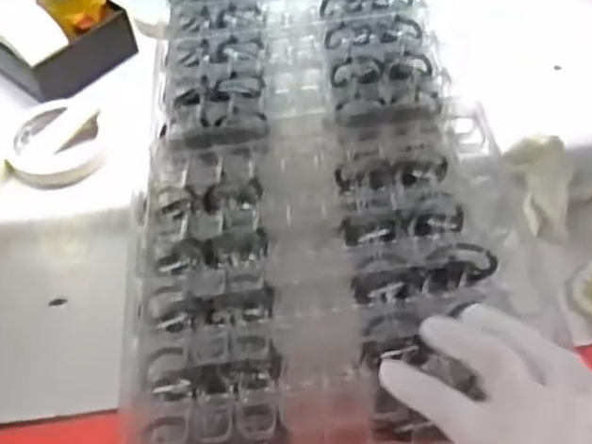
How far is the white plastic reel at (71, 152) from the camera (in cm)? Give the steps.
Endpoints: (10, 145), (107, 145)
Actual span ≈ 9.2 cm
Apparent span = 107 − 10 = 97 px
Focal length ≈ 710 px
Distance from the camera = focal length × actual span ÷ apparent span = 710 × 9.2 ÷ 97 = 67.3 cm
